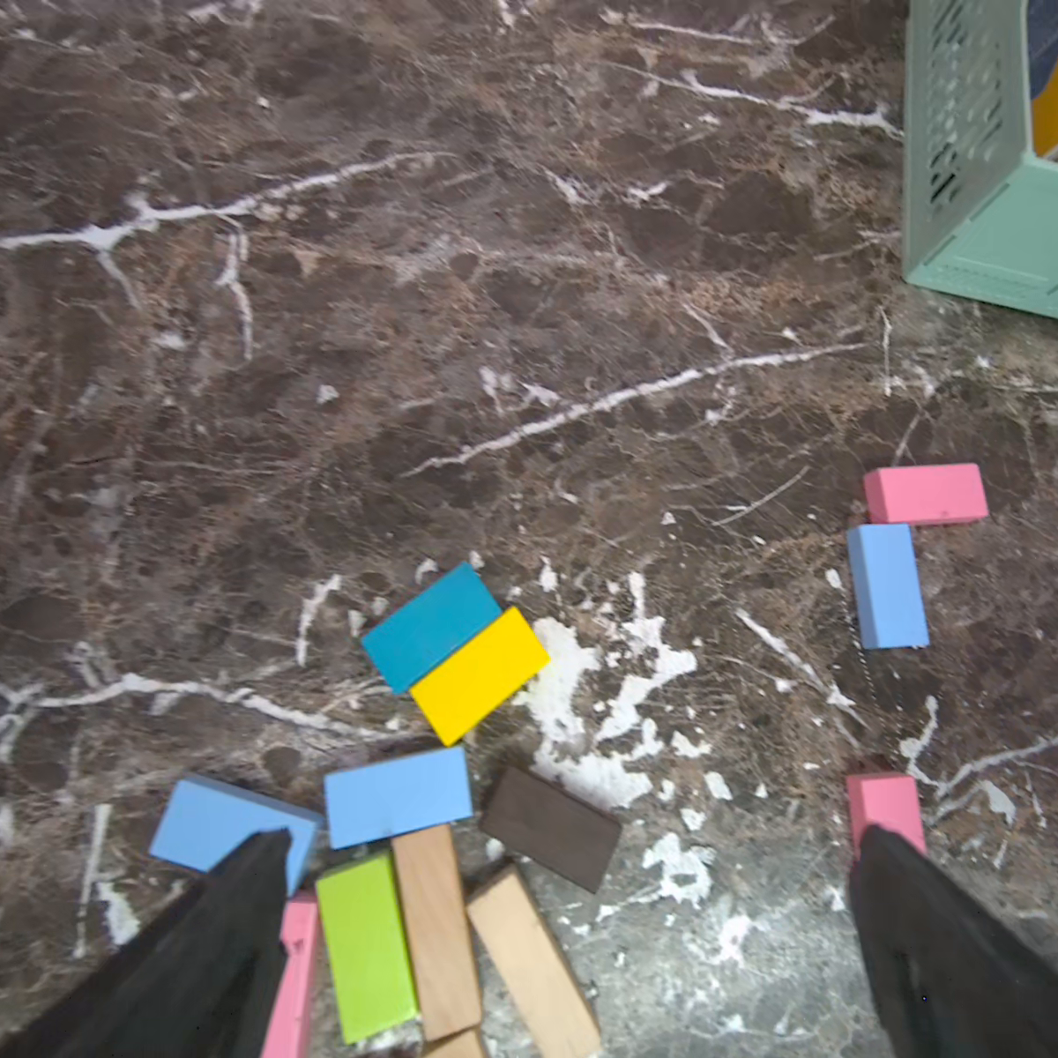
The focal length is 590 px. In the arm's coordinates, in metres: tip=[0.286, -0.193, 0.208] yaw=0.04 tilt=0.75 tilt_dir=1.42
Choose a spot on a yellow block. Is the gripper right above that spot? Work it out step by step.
Yellow block: at (482, 674)
Spot straight below the gripper: (500, 753)
Error right in the picture ~ -0.010 m
Error up in the picture ~ 0.034 m
Picture right, in the arm's axes = (cos(yaw), sin(yaw)) = (cos(0.04), sin(0.04)) = (0.999, 0.040)
Picture up, in the arm's axes = (-sin(yaw), cos(yaw)) = (-0.040, 0.999)
Move = error right * picture right + error up * picture up = -0.010 * (0.999, 0.040) + 0.034 * (-0.040, 0.999) = (-0.011, 0.034) m
Target = tip + move = (0.286, -0.193) + (-0.011, 0.034) = (0.275, -0.159) m
Length of the move = sqrt((-0.011)**2 + 0.034**2) = 0.036 m
Lined up (within 0.02 m)? 0.036 >= 0.02, so no
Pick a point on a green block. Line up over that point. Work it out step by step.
Green block: at (353, 890)
Spot straight below the gripper: (500, 753)
Error right in the picture ~ -0.060 m
Error up in the picture ~ -0.050 m
Picture right, in the arm's axes = (cos(yaw), sin(yaw)) = (cos(0.04), sin(0.04)) = (0.999, 0.040)
Picture up, in the arm's axes = (-sin(yaw), cos(yaw)) = (-0.040, 0.999)
Move = error right * picture right + error up * picture up = -0.060 * (0.999, 0.040) + (-0.050) * (-0.040, 0.999) = (-0.058, -0.052) m
Target = tip + move = (0.286, -0.193) + (-0.058, -0.052) = (0.228, -0.245) m
Length of the move = sqrt((-0.058)**2 + (-0.052)**2) = 0.078 m
Already lined up (within 0.02 m)? 0.078 >= 0.02, so no
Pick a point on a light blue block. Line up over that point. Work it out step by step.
Light blue block: at (389, 799)
Spot straight below the gripper: (500, 753)
Error right in the picture ~ -0.049 m
Error up in the picture ~ -0.016 m
Picture right, in the arm's axes = (cos(yaw), sin(yaw)) = (cos(0.04), sin(0.04)) = (0.999, 0.040)
Picture up, in the arm's axes = (-sin(yaw), cos(yaw)) = (-0.040, 0.999)
Move = error right * picture right + error up * picture up = -0.049 * (0.999, 0.040) + (-0.016) * (-0.040, 0.999) = (-0.048, -0.018) m
Target = tip + move = (0.286, -0.193) + (-0.048, -0.018) = (0.238, -0.211) m
Length of the move = sqrt((-0.048)**2 + (-0.018)**2) = 0.051 m
Already lined up (within 0.02 m)? 0.051 >= 0.02, so no
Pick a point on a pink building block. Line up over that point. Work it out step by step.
Pink building block: at (912, 494)
Spot straight below the gripper: (500, 753)
Error right in the picture ~ 0.218 m
Error up in the picture ~ 0.124 m
Picture right, in the arm's axes = (cos(yaw), sin(yaw)) = (cos(0.04), sin(0.04)) = (0.999, 0.040)
Picture up, in the arm's axes = (-sin(yaw), cos(yaw)) = (-0.040, 0.999)
Move = error right * picture right + error up * picture up = 0.218 * (0.999, 0.040) + 0.124 * (-0.040, 0.999) = (0.213, 0.133) m
Target = tip + move = (0.286, -0.193) + (0.213, 0.133) = (0.499, -0.060) m
Length of the move = sqrt(0.213**2 + 0.133**2) = 0.251 m
Already lined up (within 0.02 m)? 0.251 >= 0.02, so no
